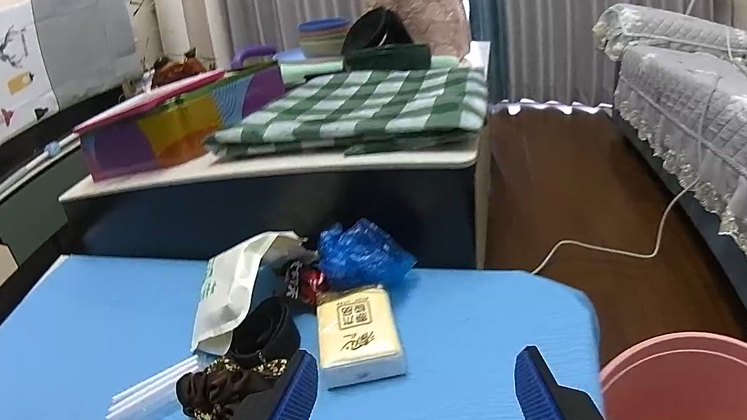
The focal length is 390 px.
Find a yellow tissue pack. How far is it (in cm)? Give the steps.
Position in the image: (357, 333)
Opposite edges: (318, 342), (395, 328)
Size in pixels = sqrt((395 - 318)^2 + (342 - 328)^2) = 78 px
Actual size: about 5.2 cm
Depth = focal length * actual size / size in pixels = 390 * 5.2 / 78 = 26.0 cm
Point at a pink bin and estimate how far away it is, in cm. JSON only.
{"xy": [689, 391], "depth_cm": 29.2}
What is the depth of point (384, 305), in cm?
27.1
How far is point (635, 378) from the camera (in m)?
0.287
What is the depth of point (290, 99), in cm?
43.4
